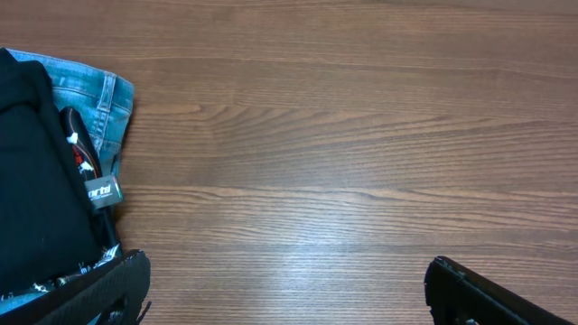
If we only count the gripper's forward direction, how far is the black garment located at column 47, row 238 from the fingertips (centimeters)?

Looks like 11.1 centimeters.

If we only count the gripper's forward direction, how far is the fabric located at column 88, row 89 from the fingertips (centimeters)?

Looks like 26.3 centimeters.

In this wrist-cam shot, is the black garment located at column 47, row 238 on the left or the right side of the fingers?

Left, I think.

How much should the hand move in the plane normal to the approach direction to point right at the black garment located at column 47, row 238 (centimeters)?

Move the gripper 19.4 centimeters to the left and 8.5 centimeters down.

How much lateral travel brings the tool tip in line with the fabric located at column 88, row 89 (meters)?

Should be 0.229 meters to the left.

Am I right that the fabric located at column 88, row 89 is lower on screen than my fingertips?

No.

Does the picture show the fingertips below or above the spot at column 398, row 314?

The fingertips appear above the spot at column 398, row 314 in the picture.

